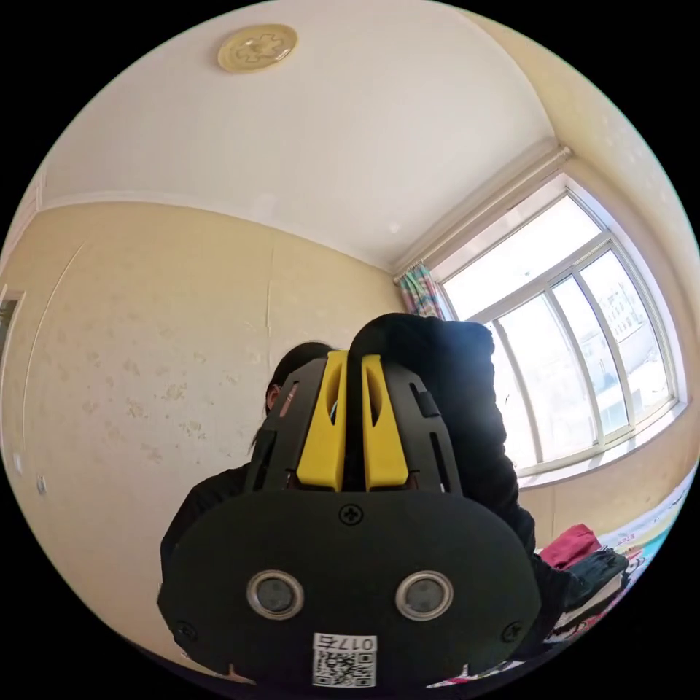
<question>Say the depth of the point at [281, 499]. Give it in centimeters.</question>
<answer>4.7 centimeters</answer>
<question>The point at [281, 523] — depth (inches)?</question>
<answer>1.6 inches</answer>
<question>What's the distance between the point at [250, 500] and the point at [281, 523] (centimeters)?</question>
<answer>1.1 centimeters</answer>
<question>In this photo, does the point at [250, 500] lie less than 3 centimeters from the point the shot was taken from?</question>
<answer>no</answer>
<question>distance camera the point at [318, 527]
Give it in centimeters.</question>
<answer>4.1 centimeters</answer>
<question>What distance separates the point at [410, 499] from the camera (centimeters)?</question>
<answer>4.7 centimeters</answer>
